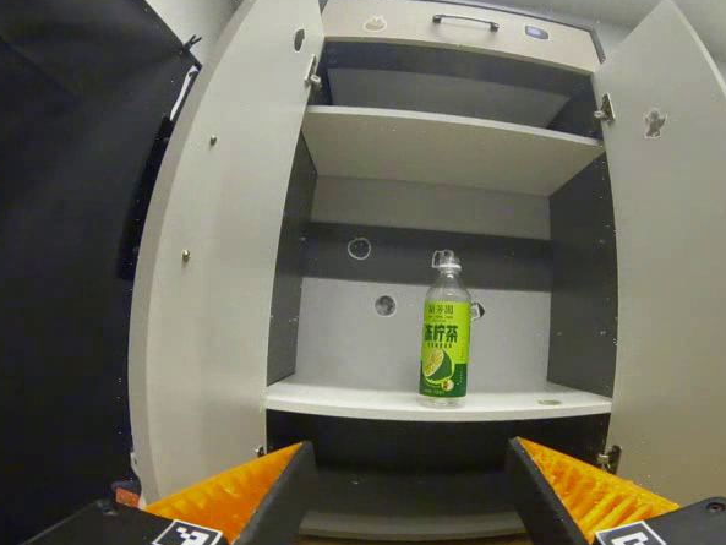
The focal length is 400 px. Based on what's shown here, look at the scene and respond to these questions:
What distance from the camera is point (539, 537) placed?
8.7 cm

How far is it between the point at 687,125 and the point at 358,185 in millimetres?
569

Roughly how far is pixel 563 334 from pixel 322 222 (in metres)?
0.497

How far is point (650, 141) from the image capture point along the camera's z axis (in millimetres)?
358

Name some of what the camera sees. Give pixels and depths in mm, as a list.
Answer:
- dark bar handle (467, 18): 527 mm

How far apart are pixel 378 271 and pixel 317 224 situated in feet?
0.494

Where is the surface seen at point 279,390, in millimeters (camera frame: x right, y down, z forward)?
(-115, 177, 495)

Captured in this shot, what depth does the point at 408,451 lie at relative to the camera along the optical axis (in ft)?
2.089

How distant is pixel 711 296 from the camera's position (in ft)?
0.854

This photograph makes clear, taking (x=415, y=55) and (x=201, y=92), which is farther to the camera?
(x=415, y=55)

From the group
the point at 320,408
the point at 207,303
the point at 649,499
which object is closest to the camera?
the point at 649,499

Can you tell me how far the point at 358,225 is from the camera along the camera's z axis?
71.5 cm

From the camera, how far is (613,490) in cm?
8.5

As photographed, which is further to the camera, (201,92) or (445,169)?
(445,169)

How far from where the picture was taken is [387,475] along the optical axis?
0.596 m

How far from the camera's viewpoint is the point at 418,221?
718 mm

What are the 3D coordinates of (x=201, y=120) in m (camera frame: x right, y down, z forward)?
(-0.112, -0.115, 0.231)

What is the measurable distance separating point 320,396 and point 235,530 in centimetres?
40.9
